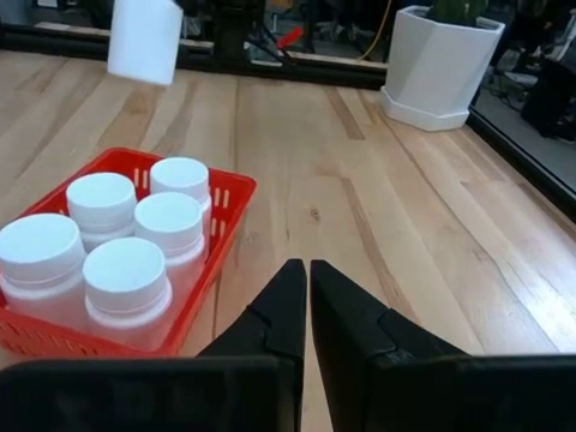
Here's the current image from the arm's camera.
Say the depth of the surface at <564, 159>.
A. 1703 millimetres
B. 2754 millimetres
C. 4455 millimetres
B. 2754 millimetres
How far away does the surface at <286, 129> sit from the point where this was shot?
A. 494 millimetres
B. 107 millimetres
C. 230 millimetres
A. 494 millimetres
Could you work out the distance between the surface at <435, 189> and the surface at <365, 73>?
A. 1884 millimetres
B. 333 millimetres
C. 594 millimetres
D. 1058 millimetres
B. 333 millimetres
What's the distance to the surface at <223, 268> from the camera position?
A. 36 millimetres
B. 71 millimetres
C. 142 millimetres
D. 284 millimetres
D. 284 millimetres
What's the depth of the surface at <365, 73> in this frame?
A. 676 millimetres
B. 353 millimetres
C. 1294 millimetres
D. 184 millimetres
A. 676 millimetres
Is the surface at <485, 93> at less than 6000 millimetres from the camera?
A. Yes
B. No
A. Yes
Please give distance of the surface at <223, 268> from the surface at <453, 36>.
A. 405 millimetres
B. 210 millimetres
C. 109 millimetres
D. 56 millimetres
A. 405 millimetres
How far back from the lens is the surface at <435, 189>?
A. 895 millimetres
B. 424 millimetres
B. 424 millimetres
